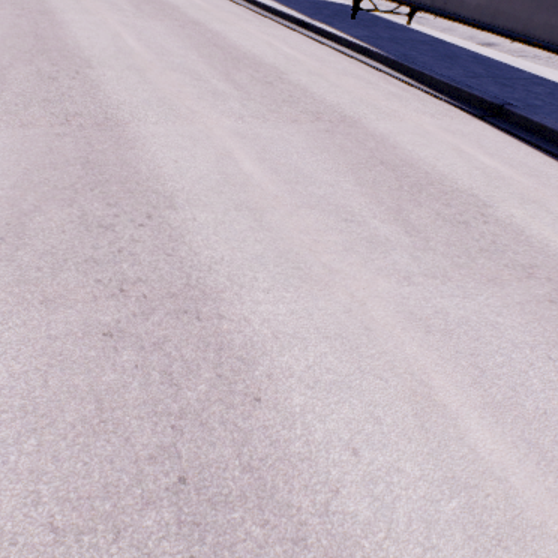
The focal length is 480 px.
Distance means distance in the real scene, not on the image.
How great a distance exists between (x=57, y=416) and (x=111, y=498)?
0.56m

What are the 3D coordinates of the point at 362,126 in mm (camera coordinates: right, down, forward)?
(1274, -2396, 7415)

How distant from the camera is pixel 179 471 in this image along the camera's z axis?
8.28 feet

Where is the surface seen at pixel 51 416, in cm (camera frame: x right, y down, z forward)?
(-123, 73, 258)

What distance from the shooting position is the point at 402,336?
372cm

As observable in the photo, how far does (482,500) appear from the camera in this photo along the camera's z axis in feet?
9.26

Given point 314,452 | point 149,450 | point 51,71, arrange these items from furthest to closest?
point 51,71, point 314,452, point 149,450

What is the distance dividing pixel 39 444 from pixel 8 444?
0.15m

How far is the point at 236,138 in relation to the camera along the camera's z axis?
611cm

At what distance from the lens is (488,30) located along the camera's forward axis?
1053 centimetres

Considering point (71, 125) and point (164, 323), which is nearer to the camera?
point (164, 323)

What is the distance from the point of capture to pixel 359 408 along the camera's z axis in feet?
10.2

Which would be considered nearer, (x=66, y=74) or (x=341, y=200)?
(x=341, y=200)

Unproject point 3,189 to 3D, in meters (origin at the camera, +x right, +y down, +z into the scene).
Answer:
(-2.55, -0.83, 4.12)

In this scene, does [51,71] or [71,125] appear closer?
[71,125]

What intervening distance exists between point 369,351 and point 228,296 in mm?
1080

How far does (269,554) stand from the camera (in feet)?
7.68

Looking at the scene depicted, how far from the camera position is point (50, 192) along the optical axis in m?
4.24

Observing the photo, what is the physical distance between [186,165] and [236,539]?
12.7 ft

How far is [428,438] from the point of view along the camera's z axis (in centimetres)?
305

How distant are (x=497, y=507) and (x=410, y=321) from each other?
138 cm

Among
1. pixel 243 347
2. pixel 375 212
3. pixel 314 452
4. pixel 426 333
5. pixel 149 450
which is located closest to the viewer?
pixel 149 450

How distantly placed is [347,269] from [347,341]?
0.89m
